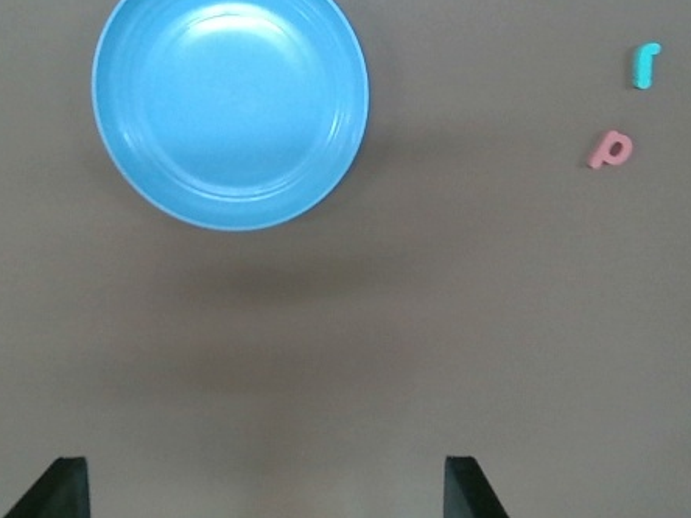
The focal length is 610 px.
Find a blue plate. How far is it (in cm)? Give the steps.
Pixel: (231, 72)
Opposite edges: (92, 90), (368, 90)
Apparent size = 368 - 92 = 276 px
Actual size: about 19.7 cm
Distance = focal length * actual size / apparent size = 610 * 19.7 / 276 = 43.5 cm
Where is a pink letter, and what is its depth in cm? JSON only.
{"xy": [615, 148], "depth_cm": 47.6}
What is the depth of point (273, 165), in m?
0.468
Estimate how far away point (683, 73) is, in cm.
45.8
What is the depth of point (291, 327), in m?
0.526
